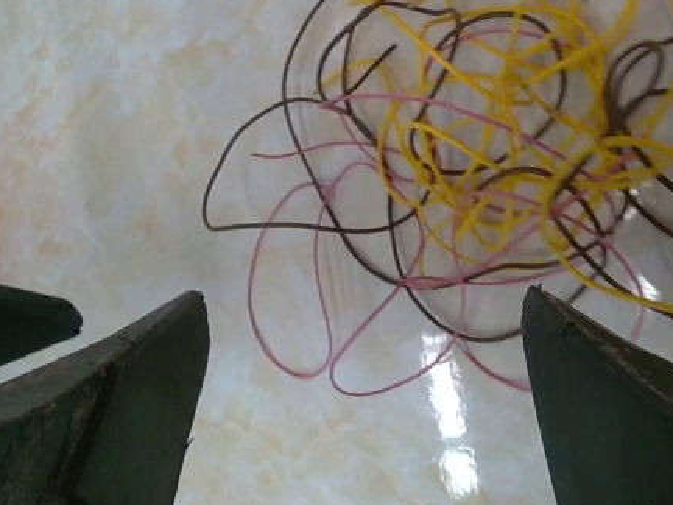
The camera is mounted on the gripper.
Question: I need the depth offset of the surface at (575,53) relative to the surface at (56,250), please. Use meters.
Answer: About -0.224m

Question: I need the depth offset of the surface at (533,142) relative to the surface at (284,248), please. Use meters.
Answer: About -0.081m

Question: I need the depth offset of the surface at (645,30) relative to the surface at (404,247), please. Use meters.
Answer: About -0.065m

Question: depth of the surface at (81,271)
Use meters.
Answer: About 0.397m

